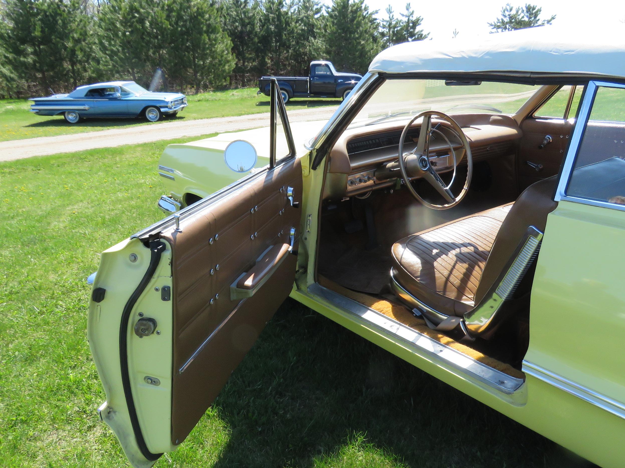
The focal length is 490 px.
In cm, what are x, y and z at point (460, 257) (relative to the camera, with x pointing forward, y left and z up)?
(253, -77, -12)

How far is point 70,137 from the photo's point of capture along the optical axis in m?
13.0

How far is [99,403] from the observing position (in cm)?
276

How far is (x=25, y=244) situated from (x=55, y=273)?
1073mm

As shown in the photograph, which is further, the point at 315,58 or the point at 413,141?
the point at 315,58

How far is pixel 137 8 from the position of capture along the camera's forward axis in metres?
23.0

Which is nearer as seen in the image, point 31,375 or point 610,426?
point 610,426

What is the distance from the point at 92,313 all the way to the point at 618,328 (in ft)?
5.35

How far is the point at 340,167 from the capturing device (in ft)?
9.62

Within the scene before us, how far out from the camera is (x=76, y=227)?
18.5ft

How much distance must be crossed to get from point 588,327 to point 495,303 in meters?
0.53

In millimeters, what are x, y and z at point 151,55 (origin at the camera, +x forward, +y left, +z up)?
(23845, 7712, 8593)

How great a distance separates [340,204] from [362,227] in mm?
271

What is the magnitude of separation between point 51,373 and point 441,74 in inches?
109

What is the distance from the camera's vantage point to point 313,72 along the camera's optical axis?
20672 mm

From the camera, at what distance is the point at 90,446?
2445 millimetres

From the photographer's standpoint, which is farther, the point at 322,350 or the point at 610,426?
the point at 322,350

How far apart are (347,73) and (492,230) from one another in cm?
1998

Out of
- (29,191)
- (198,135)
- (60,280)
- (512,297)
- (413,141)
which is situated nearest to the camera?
(512,297)

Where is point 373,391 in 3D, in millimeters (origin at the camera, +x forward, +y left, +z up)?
(2641, -332, -852)

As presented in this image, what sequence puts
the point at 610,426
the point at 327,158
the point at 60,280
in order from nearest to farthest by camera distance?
the point at 610,426, the point at 327,158, the point at 60,280

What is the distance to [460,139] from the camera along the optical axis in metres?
3.27

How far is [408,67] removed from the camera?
7.06 ft
